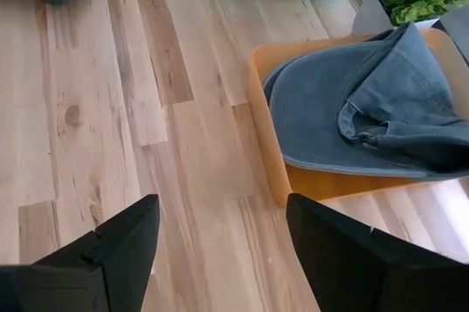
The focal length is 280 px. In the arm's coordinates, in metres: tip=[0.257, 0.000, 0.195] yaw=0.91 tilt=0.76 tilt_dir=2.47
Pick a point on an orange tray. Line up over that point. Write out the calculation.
Orange tray: pixel (266, 130)
Going straight down, the gripper lands at: (209, 250)
Error right in the picture ~ 0.063 m
Error up in the picture ~ 0.124 m
Picture right, in the arm's axes = (cos(yaw), sin(yaw)) = (cos(0.91), sin(0.91)) = (0.614, 0.790)
Picture up, in the arm's axes = (-sin(yaw), cos(yaw)) = (-0.790, 0.614)
Move = error right * picture right + error up * picture up = 0.063 * (0.614, 0.790) + 0.124 * (-0.790, 0.614) = (-0.059, 0.126) m
New position = tip + move = (0.257, 0.000) + (-0.059, 0.126) = (0.198, 0.126) m
Distance to move = sqrt((-0.059)**2 + 0.126**2) = 0.139 m
Lined up before moving (within 0.02 m)? 0.139 >= 0.02, so no
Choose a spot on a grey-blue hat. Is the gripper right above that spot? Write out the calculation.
Grey-blue hat: pixel (353, 104)
Going straight down, the gripper lands at: (209, 250)
Error right in the picture ~ 0.162 m
Error up in the picture ~ 0.153 m
Picture right, in the arm's axes = (cos(yaw), sin(yaw)) = (cos(0.91), sin(0.91)) = (0.614, 0.790)
Picture up, in the arm's axes = (-sin(yaw), cos(yaw)) = (-0.790, 0.614)
Move = error right * picture right + error up * picture up = 0.162 * (0.614, 0.790) + 0.153 * (-0.790, 0.614) = (-0.021, 0.222) m
New position = tip + move = (0.257, 0.000) + (-0.021, 0.222) = (0.236, 0.222) m
Distance to move = sqrt((-0.021)**2 + 0.222**2) = 0.223 m
Lined up (within 0.02 m)? 0.223 >= 0.02, so no
